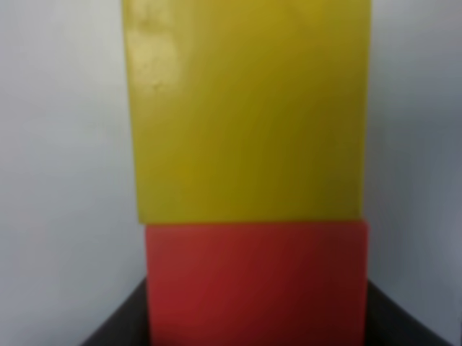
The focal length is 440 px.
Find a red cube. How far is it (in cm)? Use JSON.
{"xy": [256, 277], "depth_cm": 8.0}
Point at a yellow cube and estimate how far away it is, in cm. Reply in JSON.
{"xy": [249, 108], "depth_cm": 7.4}
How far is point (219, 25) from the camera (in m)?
0.071
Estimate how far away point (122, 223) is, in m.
0.118
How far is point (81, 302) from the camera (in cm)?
9.6
